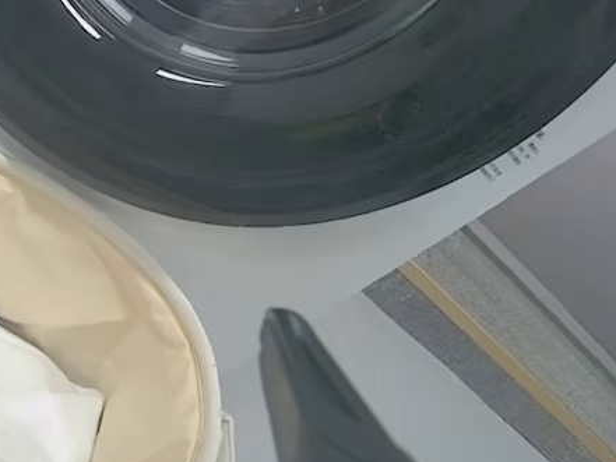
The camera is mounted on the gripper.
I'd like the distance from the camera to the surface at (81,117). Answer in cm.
approximately 46.6 centimetres
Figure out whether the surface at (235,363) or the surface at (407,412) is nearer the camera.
the surface at (235,363)
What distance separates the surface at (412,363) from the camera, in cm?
approximately 133.5 centimetres
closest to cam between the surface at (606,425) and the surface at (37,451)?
the surface at (37,451)
